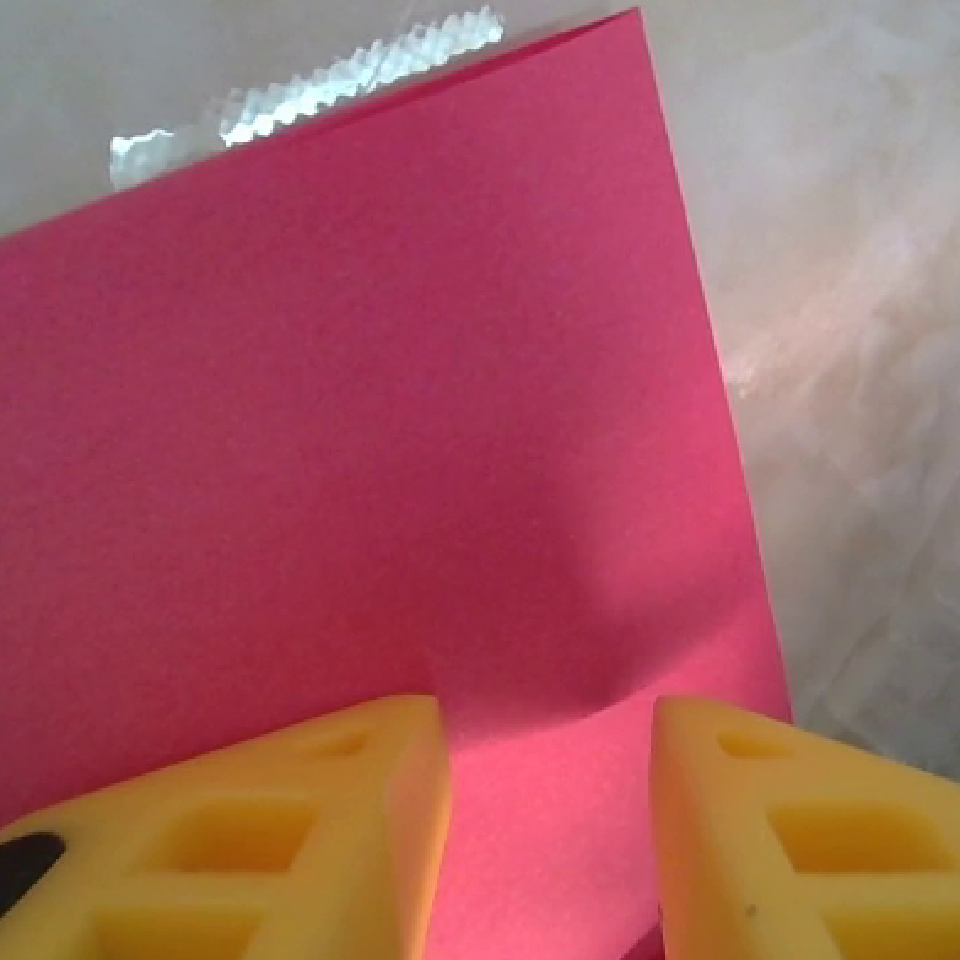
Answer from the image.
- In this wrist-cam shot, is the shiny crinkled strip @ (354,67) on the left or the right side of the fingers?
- left
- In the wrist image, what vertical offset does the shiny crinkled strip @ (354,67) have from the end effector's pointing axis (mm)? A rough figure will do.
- 62 millimetres up
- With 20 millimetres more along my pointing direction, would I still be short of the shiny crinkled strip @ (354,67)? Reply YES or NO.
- NO
